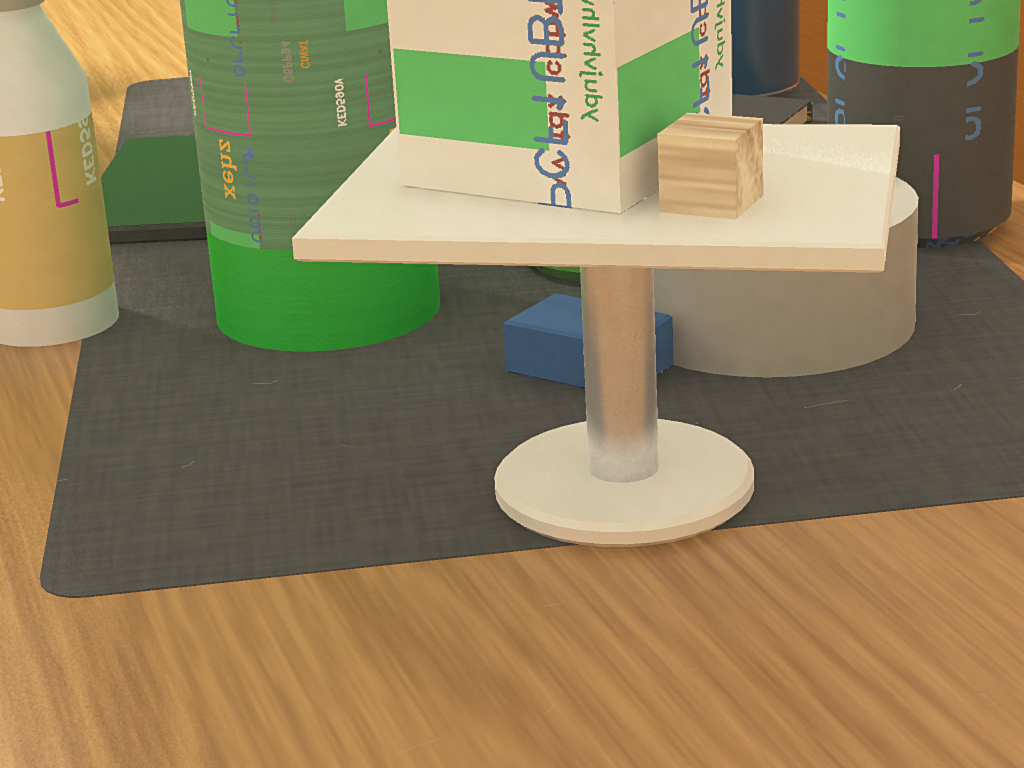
- Is point (x=245, y=466) or is point (x=650, y=102) the farther one from the camera?
- Point (x=245, y=466)
- Is point (x=160, y=107) or is the block at (x=710, y=165) the farther one from the camera?
- Point (x=160, y=107)
- Is point (x=781, y=553) or is point (x=338, y=138) the farther one from the camera?
- Point (x=338, y=138)
- what depth is point (x=43, y=496) at
- ~26.0 inches
- distance camera point (x=422, y=132)
- ~23.3 inches
